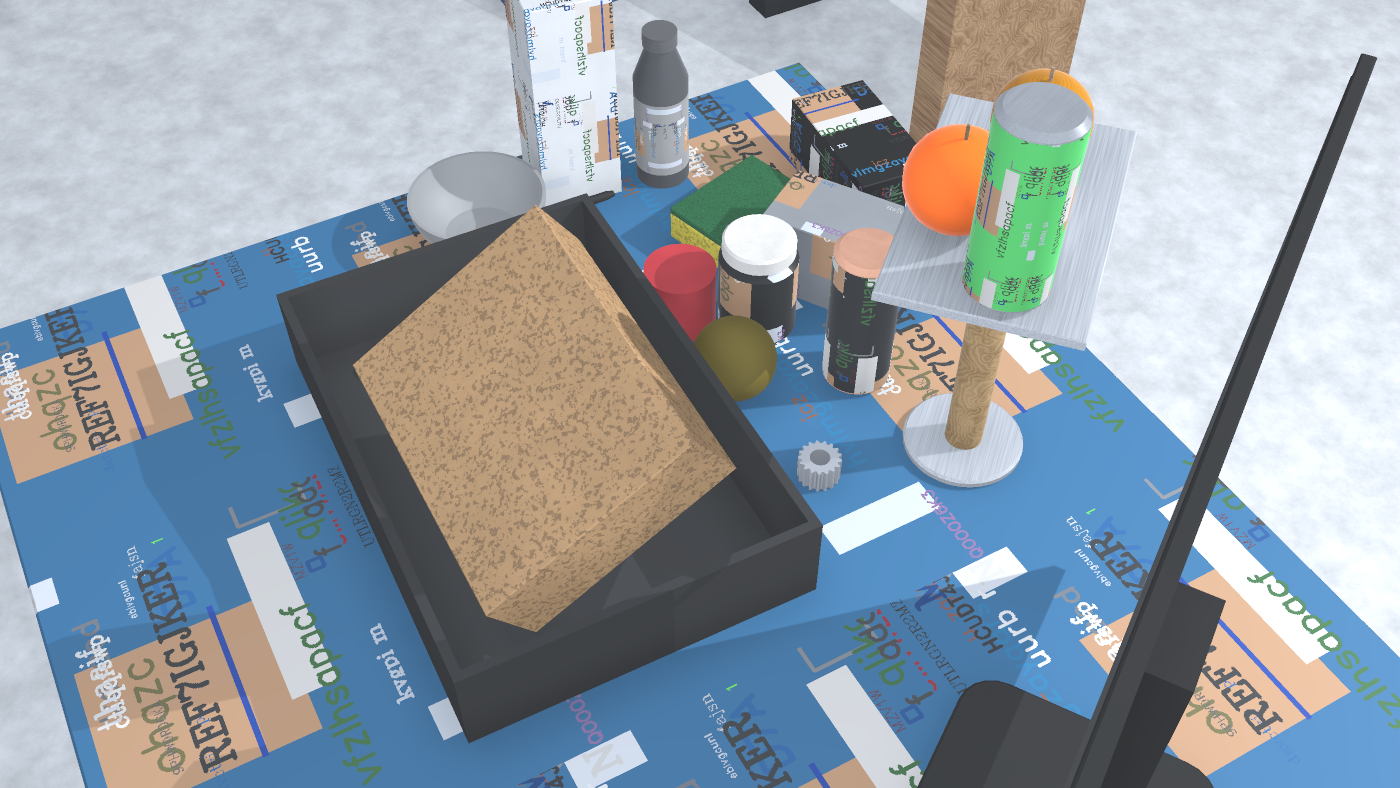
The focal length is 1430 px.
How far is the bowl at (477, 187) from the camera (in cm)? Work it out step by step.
Actual size ≈ 11.5 cm
Opposite edges: (408, 210), (535, 169)
Apparent size = √((535 − 408)² + (210 − 169)²) = 133 px
Depth = focal length × actual size ÷ apparent size = 1430 × 11.5 ÷ 133 = 123.6 cm
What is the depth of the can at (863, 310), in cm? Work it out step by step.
Actual size ≈ 5.1 cm
Opposite edges: (828, 307), (897, 314)
Apparent size = √((897 − 828)² + (314 − 307)²) = 69 px
Depth = focal length × actual size ÷ apparent size = 1430 × 5.1 ÷ 69 = 105.7 cm
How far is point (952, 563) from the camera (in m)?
1.021
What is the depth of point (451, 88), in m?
2.795
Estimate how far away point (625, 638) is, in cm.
93.0
